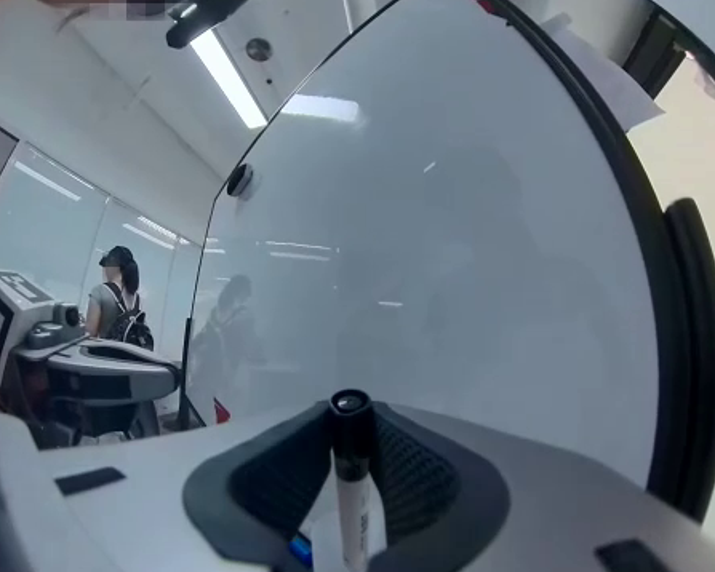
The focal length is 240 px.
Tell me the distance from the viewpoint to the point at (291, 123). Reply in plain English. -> The camera is separated from the point at (291, 123) by 48.9 cm.
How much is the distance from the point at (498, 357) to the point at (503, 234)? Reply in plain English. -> The 3D distance between the point at (498, 357) and the point at (503, 234) comes to 8.2 cm.
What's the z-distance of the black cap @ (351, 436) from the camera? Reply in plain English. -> The distance from the camera to the black cap @ (351, 436) is 9.9 cm.
